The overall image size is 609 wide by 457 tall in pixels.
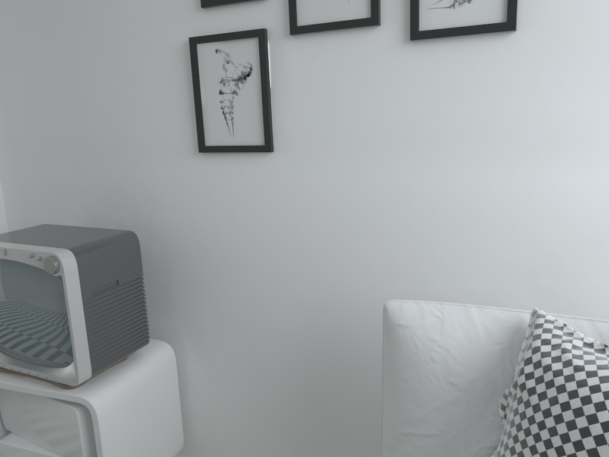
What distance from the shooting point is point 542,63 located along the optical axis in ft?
3.54

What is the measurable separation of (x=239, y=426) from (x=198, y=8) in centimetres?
123

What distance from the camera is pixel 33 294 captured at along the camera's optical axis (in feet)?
4.42

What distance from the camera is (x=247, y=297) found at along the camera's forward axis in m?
1.53

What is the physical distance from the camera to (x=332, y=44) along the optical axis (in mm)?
1261

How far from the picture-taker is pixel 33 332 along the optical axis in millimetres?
1376

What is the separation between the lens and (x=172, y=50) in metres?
1.46

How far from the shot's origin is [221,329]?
5.23 feet

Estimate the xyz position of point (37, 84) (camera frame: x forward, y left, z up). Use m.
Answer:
(1.72, 0.87, 0.47)

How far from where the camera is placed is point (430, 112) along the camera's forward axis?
119 cm

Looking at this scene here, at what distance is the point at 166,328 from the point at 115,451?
406mm

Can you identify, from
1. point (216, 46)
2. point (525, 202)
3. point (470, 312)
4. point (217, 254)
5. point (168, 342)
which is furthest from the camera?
point (168, 342)

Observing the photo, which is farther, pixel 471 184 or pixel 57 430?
pixel 57 430

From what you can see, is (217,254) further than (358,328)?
Yes

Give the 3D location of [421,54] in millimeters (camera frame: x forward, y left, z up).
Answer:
(1176, -262, 388)

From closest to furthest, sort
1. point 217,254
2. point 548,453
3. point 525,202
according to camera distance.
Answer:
1. point 548,453
2. point 525,202
3. point 217,254

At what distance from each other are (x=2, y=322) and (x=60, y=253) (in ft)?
1.12

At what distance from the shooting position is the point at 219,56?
1.39 metres

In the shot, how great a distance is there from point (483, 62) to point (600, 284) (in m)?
0.53

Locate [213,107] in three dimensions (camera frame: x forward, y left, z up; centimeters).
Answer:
(143, 25, 33)

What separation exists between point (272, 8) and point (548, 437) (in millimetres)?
1096

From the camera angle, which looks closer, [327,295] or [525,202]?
[525,202]

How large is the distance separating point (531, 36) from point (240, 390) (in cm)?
122
